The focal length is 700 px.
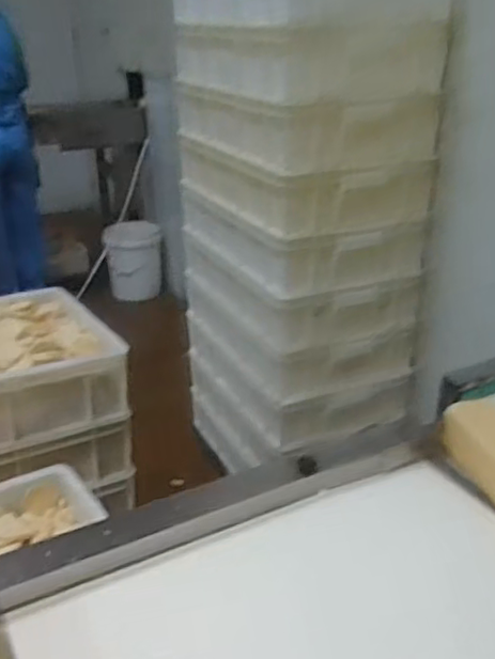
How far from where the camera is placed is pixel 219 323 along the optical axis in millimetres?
2007

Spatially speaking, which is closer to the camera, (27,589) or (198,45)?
(27,589)

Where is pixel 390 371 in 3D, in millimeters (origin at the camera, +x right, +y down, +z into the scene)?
(376, 111, 1840)

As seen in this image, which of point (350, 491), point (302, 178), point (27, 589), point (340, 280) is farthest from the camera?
point (340, 280)

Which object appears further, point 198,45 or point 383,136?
point 198,45

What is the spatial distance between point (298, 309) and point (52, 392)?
634 mm

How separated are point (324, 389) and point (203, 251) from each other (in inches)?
21.42

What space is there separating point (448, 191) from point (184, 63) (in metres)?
0.769

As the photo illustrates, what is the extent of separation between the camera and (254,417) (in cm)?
193.3

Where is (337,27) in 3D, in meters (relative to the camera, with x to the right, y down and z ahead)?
(0.177, -0.597, 1.430)

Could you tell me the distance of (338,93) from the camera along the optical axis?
1.490m

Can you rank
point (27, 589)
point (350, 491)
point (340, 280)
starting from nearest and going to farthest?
point (27, 589)
point (350, 491)
point (340, 280)

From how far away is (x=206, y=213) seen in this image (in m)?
1.899

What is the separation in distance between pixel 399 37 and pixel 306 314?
615mm

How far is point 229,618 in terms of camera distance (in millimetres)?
646

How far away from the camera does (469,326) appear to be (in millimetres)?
1653

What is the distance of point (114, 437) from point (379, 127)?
2.866ft

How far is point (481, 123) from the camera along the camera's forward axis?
61.73 inches

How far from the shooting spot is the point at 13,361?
128.0 cm

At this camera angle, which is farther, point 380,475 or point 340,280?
point 340,280

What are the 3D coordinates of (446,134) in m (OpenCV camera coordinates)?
(0.449, -0.440, 1.624)

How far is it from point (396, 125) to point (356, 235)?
0.251 m

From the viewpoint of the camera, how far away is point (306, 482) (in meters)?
0.802
